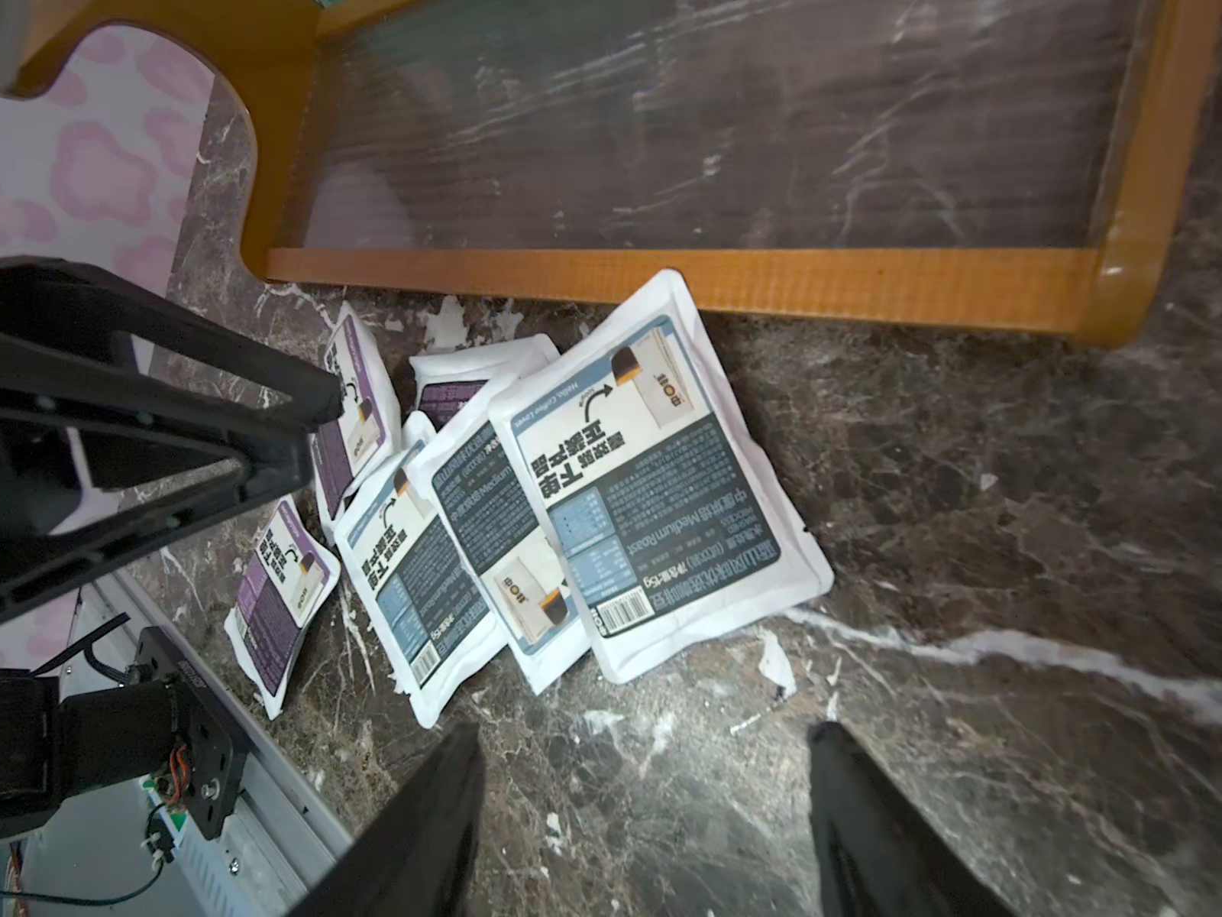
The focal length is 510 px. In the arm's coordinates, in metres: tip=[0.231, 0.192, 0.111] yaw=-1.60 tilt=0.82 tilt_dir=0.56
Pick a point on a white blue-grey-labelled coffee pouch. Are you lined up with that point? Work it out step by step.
White blue-grey-labelled coffee pouch: at (670, 520)
Going straight down, the gripper lands at: (792, 665)
Error right in the image ≈ -0.037 m
Error up in the image ≈ 0.047 m
Image right, in the arm's axes = (cos(yaw), sin(yaw)) = (cos(-1.60), sin(-1.60)) = (-0.029, -1.000)
Image up, in the arm's axes = (-sin(yaw), cos(yaw)) = (1.000, -0.029)
Move = error right × image right + error up × image up = -0.037 × (-0.029, -1.000) + 0.047 × (1.000, -0.029) = (0.048, 0.036) m
Target = tip + move = (0.231, 0.192) + (0.048, 0.036) = (0.279, 0.228) m
Length of the move = √(0.048² + 0.036²) = 0.060 m
Lined up (within 0.02 m)? 0.060 ≥ 0.02, so no
